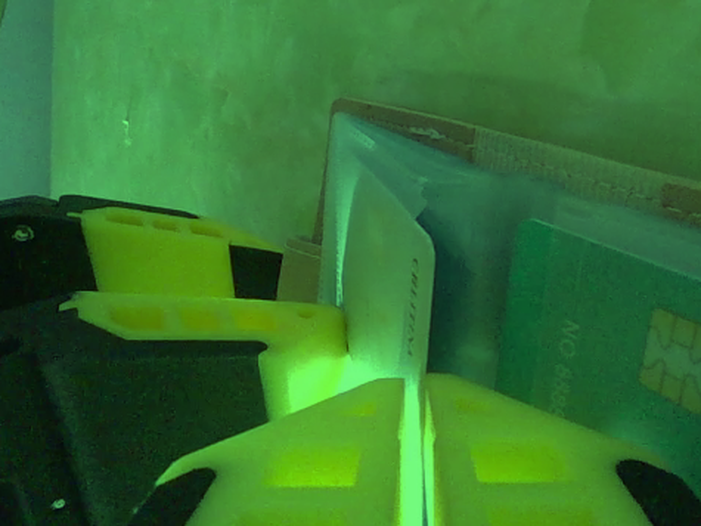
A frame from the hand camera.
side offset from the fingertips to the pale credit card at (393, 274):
Left 0.4 cm.
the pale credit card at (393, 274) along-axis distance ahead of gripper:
2.4 cm.
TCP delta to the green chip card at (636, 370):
Right 3.0 cm / up 1.5 cm / back 0.9 cm.
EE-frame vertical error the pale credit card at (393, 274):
Up 0.9 cm.
